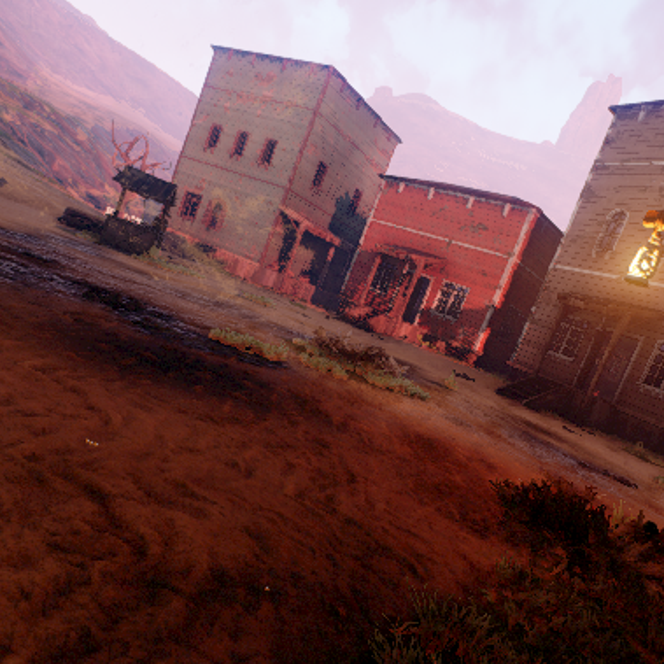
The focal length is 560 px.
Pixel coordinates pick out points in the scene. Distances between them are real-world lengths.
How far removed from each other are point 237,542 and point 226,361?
4.15 meters

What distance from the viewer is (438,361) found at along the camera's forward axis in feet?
63.6

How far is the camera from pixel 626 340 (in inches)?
950

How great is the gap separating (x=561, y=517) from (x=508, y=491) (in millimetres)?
611

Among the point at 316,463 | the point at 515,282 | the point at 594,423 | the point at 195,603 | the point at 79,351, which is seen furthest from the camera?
the point at 515,282

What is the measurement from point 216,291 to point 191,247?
61.1ft

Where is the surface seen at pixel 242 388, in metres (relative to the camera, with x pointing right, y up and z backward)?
(-0.87, -0.57, -5.57)

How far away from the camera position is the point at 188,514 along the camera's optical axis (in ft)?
8.64

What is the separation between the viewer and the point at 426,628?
2.22 metres

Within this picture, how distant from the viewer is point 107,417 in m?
3.45

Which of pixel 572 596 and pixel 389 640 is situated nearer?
pixel 389 640

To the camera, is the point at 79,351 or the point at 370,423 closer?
the point at 79,351

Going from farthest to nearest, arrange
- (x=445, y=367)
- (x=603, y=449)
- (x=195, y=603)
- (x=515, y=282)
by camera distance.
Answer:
(x=515, y=282)
(x=445, y=367)
(x=603, y=449)
(x=195, y=603)

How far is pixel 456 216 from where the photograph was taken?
80.9 ft

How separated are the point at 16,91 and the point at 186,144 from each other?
97.0ft

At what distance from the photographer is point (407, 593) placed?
102 inches

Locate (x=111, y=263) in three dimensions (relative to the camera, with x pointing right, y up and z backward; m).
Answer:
(-4.61, 1.40, -12.25)

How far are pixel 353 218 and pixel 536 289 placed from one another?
1314 cm

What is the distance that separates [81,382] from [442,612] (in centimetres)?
280

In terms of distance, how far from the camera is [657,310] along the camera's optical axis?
1678cm

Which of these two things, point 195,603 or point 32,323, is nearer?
point 195,603

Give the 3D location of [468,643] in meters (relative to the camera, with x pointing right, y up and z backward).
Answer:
(0.55, -1.26, -2.15)

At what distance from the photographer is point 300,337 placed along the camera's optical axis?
1128 centimetres
